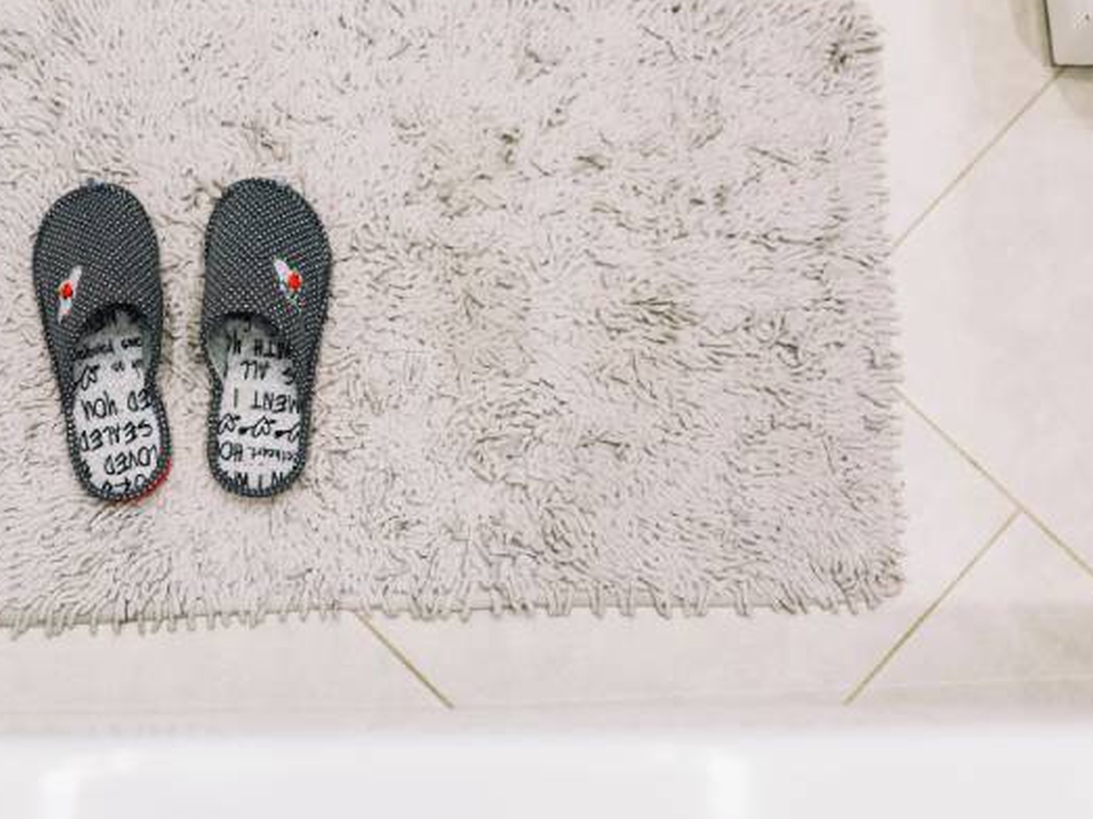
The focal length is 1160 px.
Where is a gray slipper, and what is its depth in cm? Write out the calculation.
Position in the image: (262, 333)
Edges: (258, 496), (270, 182)
Apparent size = √((270 − 258)² + (496 − 182)²) = 314 px
Physical size ≈ 24.6 cm
Distance = focal length × physical size ÷ apparent size = 1160 × 24.6 ÷ 314 = 90.9 cm
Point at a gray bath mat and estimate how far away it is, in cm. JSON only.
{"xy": [471, 297], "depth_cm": 92.5}
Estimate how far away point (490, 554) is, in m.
0.905
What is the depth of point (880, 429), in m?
0.930
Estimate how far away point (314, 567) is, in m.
0.899
